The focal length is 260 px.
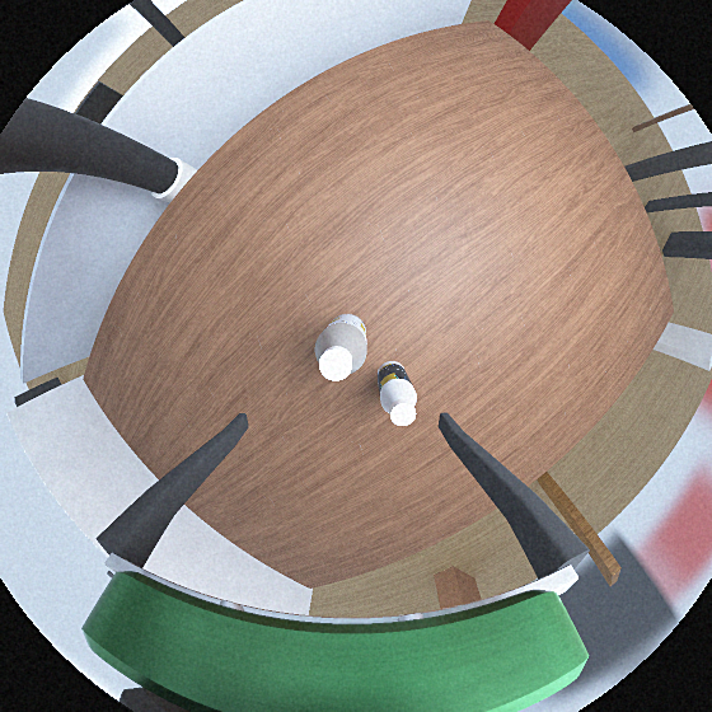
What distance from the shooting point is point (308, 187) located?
35.6 centimetres

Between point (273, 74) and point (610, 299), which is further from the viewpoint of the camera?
point (610, 299)

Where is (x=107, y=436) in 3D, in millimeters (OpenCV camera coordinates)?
(-688, 224, 463)

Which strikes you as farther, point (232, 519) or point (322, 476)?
point (232, 519)

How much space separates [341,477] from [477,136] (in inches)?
27.93

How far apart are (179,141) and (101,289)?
1.358 ft

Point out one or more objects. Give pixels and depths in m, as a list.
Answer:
- bottle [343, 337]: 0.264 m

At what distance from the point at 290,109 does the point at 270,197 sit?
19.1 centimetres

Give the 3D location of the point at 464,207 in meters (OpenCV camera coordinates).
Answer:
(0.179, -0.243, 0.356)

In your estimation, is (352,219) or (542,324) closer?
(352,219)

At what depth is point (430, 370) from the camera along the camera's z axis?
0.428 metres

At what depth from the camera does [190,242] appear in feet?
1.245

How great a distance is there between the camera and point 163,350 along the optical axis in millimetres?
434

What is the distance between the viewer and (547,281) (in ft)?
1.241

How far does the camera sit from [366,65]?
0.276m

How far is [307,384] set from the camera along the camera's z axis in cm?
44.1

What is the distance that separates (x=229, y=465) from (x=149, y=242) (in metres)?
0.510

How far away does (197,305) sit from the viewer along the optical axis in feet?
1.344
